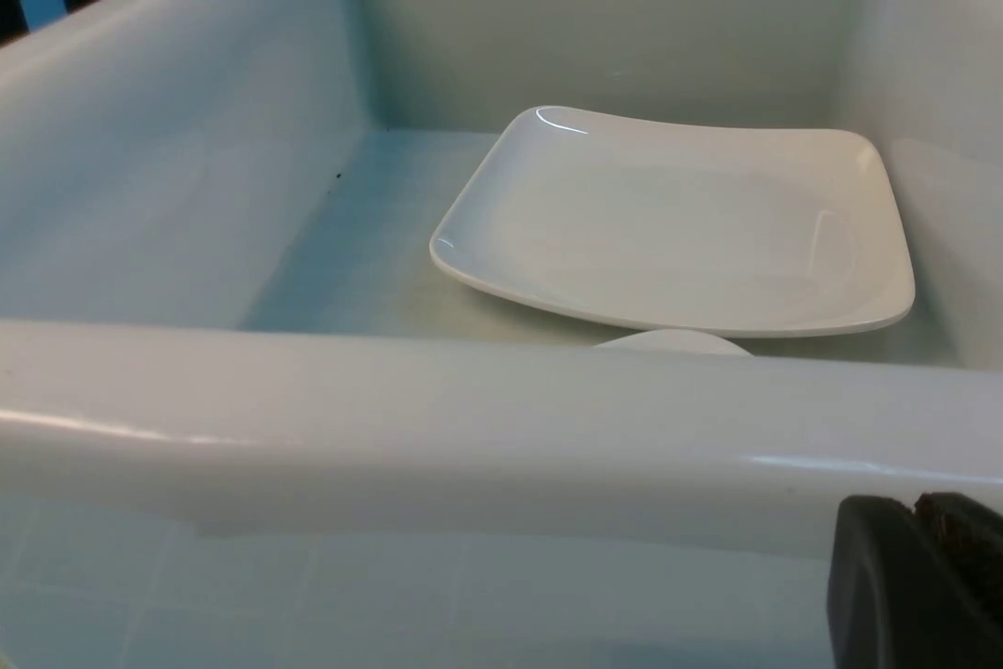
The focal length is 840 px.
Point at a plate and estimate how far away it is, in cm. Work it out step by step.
Location: (635, 224)
Edges: (452, 206), (905, 243)
Size in pixels = √((905 − 452)² + (243 − 206)²) = 455 px
True size ≈ 23.5 cm
Depth = focal length × true size / size in pixels = 840 × 23.5 / 455 = 43.4 cm
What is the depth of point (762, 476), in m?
0.118
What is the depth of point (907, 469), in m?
0.117
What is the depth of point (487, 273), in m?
0.398
